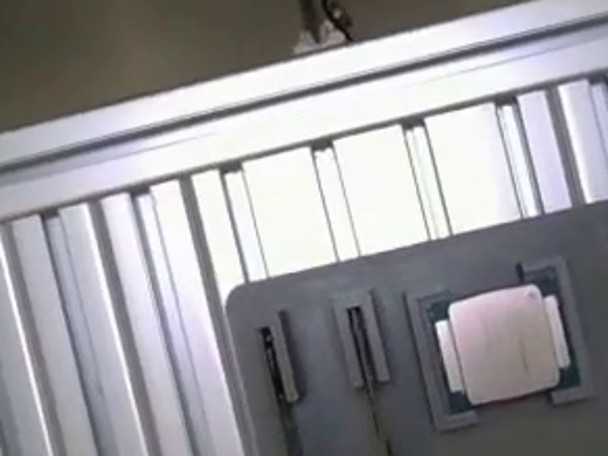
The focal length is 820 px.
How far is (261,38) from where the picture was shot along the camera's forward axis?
1.234m

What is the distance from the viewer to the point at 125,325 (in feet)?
1.158

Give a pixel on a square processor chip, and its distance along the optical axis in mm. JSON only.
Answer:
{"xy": [507, 344], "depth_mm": 315}

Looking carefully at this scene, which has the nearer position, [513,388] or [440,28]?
[513,388]

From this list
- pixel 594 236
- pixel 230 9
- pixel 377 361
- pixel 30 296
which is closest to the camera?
pixel 377 361

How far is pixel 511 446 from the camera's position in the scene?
0.324 m

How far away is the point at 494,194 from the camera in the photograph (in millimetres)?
343

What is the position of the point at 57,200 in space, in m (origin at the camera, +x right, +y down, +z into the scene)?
(-0.105, -0.011, 0.358)

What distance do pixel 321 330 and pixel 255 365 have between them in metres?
0.031

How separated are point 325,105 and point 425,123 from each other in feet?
0.141

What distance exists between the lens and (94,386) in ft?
1.159

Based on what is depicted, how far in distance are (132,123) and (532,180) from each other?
0.170m

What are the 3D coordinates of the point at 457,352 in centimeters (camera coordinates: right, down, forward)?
(6.0, 4.9, 31.8)

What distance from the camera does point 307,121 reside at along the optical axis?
1.161ft

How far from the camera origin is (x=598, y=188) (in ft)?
1.115

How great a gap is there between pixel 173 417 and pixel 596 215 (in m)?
0.196

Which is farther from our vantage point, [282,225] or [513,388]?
[282,225]

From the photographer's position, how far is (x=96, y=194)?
358 mm
